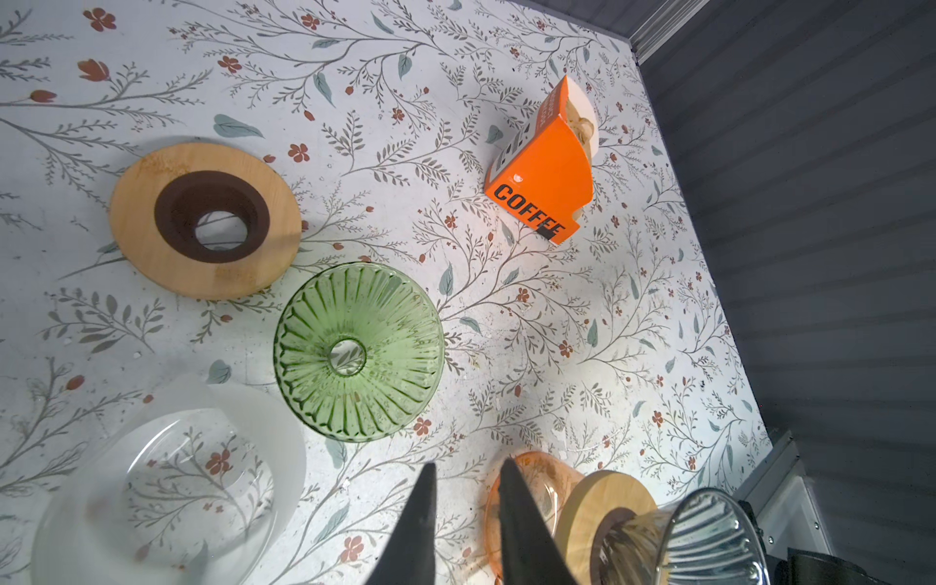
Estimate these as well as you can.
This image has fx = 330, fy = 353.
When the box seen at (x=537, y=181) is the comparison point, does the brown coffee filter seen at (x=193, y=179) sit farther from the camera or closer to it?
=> Closer.
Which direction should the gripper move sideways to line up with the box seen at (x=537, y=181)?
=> Right.
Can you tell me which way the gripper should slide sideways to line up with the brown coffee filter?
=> Left.
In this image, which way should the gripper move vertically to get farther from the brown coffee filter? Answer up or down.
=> Down.
